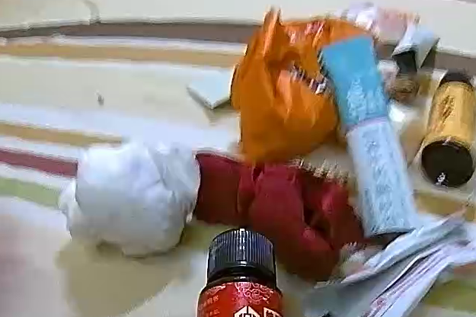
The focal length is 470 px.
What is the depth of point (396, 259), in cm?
14.4
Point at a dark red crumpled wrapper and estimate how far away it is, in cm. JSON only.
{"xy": [279, 208], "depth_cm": 14.3}
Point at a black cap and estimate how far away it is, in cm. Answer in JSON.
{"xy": [241, 253], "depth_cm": 12.9}
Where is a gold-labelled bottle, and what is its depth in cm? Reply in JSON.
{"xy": [447, 128], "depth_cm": 17.4}
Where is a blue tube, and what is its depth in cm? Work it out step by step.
Position in the image: (375, 143)
Endpoints: (346, 145), (396, 132)
Span in pixels = sqrt((396 - 346)^2 + (145 - 132)^2) = 52 px
Actual span ≈ 2.0 cm
Distance = focal length * actual span / span in pixels = 470 * 2.0 / 52 = 18.1 cm
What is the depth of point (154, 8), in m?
0.350
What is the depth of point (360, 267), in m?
0.149
